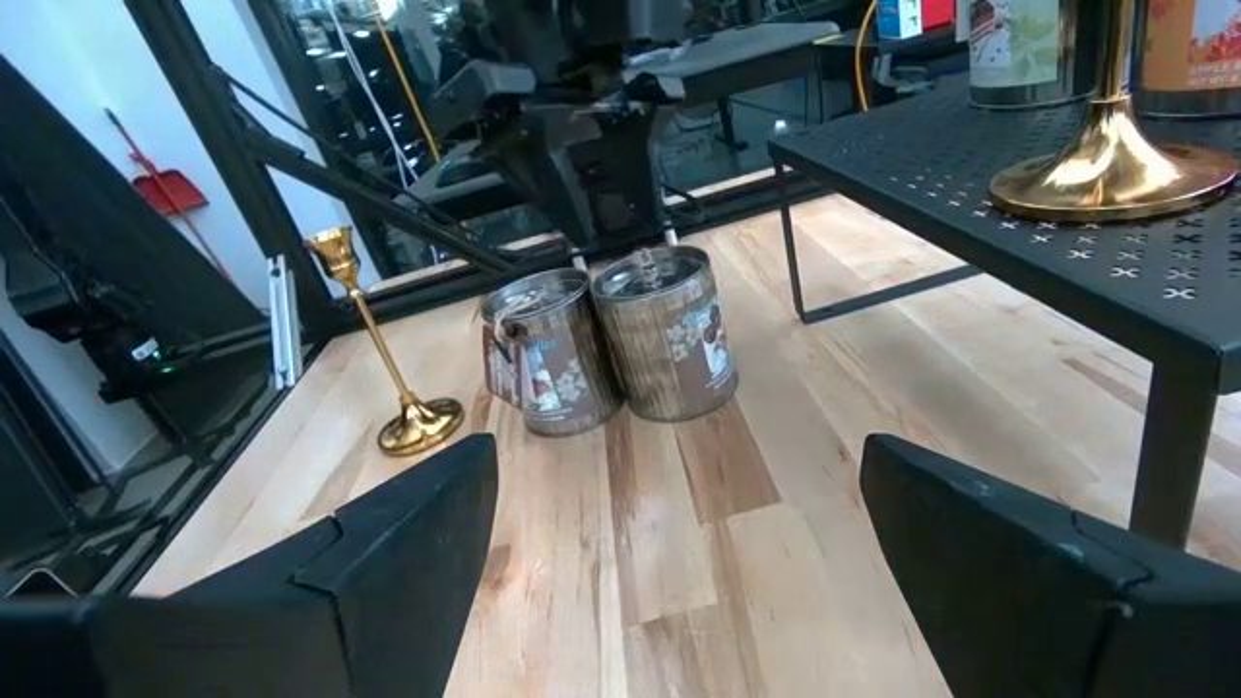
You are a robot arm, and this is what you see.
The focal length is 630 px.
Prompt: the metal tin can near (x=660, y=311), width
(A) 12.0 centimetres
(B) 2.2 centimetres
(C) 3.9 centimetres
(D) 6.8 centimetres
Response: D

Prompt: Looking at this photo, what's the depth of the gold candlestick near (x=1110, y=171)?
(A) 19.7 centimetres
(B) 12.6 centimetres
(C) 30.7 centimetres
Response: A

